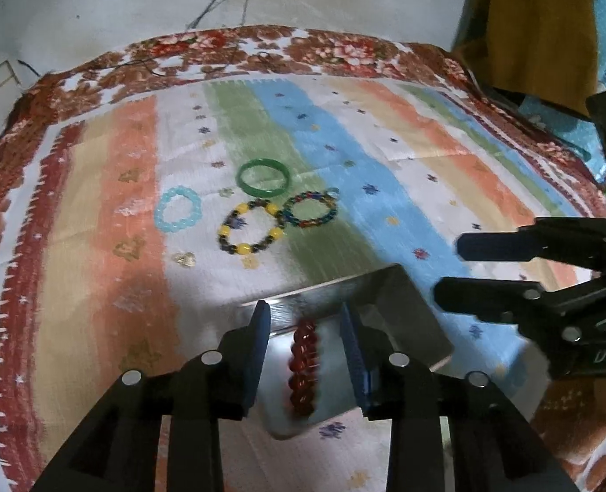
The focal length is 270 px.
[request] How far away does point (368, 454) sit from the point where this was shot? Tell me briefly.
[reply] Depth: 17.1 centimeters.
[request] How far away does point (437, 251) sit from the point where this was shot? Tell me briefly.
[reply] Depth: 31.9 centimeters.
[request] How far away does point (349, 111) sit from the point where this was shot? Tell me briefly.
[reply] Depth: 53.2 centimeters.
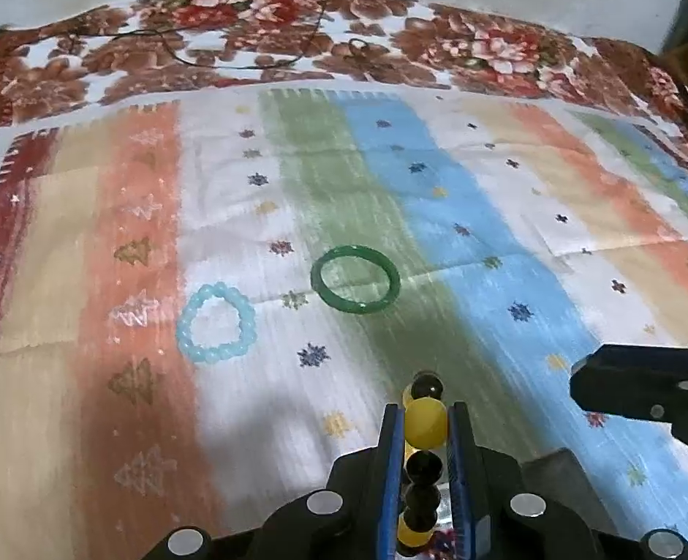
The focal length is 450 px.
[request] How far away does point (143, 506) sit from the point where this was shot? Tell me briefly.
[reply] Depth: 22.5 centimeters.
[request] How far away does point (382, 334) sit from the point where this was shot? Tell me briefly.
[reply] Depth: 34.4 centimeters.
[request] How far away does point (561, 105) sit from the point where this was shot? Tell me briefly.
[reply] Depth: 82.1 centimeters.
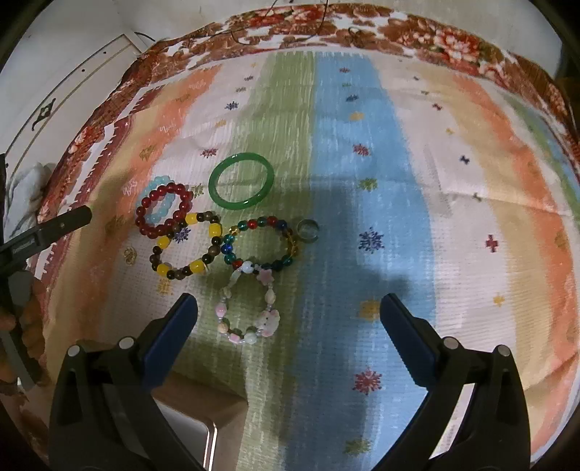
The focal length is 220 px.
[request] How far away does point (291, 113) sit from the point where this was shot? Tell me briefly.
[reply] Depth: 27.9 centimeters.
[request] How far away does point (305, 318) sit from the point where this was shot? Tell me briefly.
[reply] Depth: 16.7 centimeters.
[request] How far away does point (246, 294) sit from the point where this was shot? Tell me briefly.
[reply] Depth: 18.2 centimeters.
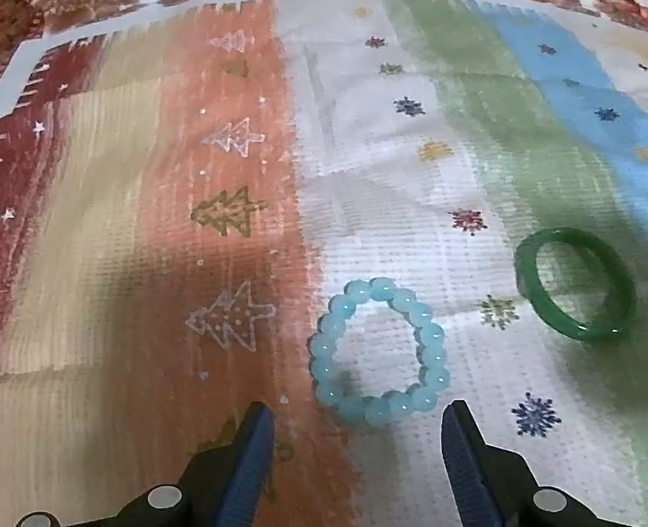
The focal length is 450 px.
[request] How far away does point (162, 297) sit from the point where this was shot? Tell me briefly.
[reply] Depth: 21.8 centimeters.
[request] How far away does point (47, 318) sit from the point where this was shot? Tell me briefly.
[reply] Depth: 21.0 centimeters.
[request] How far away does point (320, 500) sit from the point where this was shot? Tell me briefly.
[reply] Depth: 16.1 centimeters.
